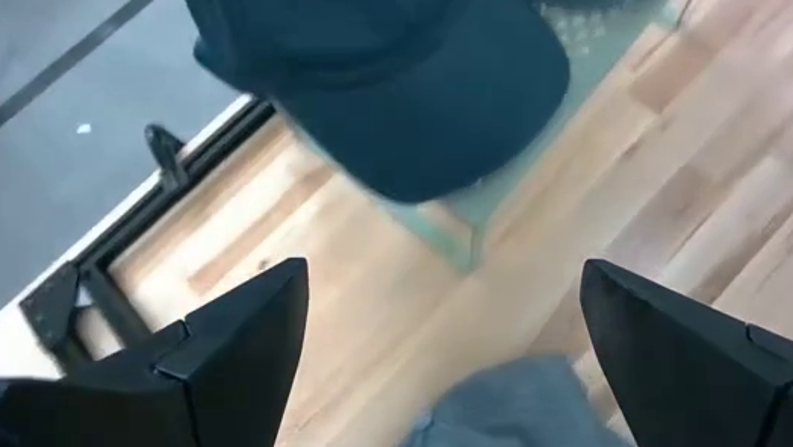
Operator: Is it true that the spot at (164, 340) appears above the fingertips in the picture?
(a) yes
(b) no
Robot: b
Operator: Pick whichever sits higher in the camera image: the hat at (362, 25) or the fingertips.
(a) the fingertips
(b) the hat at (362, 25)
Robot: b
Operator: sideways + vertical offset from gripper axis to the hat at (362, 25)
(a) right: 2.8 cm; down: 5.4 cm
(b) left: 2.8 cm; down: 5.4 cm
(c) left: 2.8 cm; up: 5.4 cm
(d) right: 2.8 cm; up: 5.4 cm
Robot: c
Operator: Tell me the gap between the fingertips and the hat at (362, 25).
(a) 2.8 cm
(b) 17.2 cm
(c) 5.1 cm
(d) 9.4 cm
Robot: b
